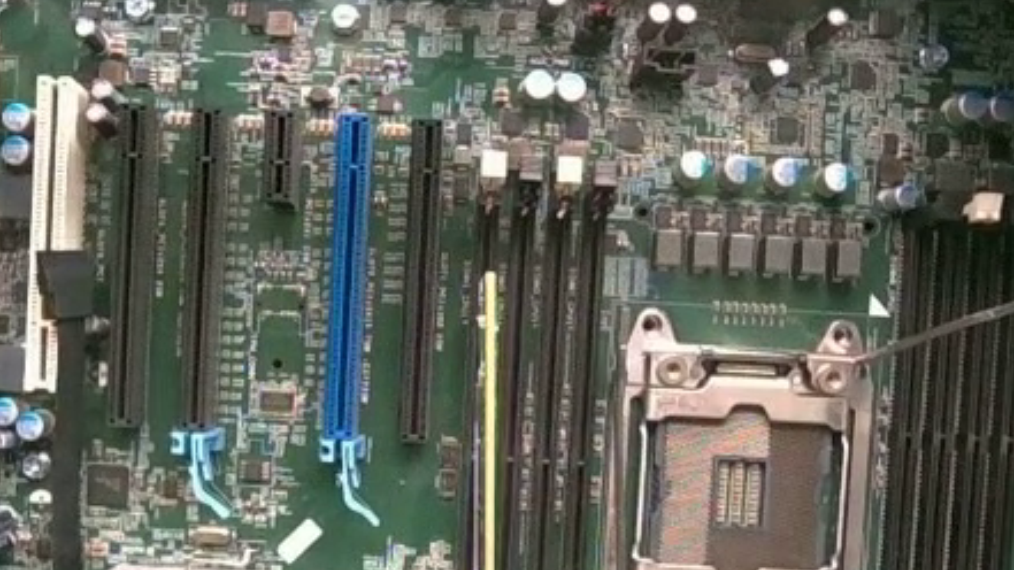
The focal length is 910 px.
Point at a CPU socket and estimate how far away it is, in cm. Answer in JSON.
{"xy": [736, 447], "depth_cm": 26.1}
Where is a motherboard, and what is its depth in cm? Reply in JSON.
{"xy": [297, 171], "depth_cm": 25.5}
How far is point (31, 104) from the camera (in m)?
0.257
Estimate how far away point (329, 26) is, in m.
0.258
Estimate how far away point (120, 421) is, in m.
0.251
